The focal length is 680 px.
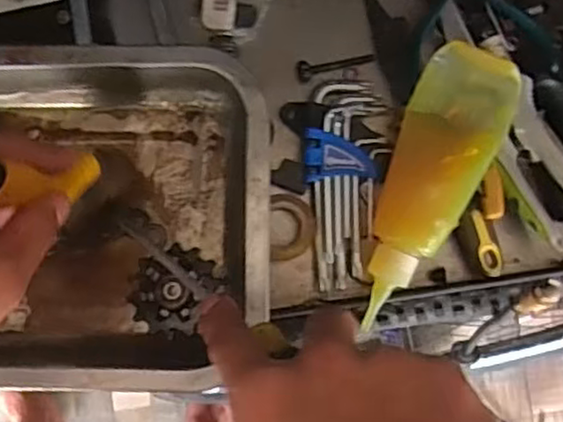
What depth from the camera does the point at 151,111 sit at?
40.9cm

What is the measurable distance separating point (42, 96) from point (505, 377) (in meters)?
1.182

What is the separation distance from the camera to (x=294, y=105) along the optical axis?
0.438 metres

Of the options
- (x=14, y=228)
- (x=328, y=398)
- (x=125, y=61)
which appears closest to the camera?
(x=328, y=398)

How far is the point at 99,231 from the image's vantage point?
0.406 metres

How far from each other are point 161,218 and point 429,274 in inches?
6.96

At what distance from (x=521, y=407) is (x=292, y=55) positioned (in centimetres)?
113.6

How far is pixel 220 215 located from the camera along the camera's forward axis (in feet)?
1.328

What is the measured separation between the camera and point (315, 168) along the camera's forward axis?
0.418 metres

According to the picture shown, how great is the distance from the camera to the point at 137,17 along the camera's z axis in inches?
16.98

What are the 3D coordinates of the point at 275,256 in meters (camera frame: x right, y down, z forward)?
(-0.004, 0.028, 0.420)

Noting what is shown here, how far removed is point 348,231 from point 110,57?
0.177 metres

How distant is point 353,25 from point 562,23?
138mm

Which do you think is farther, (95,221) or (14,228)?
(95,221)

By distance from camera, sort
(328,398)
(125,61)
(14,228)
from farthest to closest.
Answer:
(125,61) > (14,228) > (328,398)

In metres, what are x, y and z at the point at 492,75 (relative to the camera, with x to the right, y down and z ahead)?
(0.125, -0.080, 0.403)

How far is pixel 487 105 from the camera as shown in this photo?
1.349 ft

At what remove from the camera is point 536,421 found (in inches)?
52.89

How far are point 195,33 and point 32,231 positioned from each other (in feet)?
0.618

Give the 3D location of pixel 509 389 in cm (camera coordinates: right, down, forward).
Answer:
(45.0, 35.4, 134.6)

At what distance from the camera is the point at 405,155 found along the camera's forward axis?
1.371ft

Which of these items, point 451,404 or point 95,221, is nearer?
point 451,404
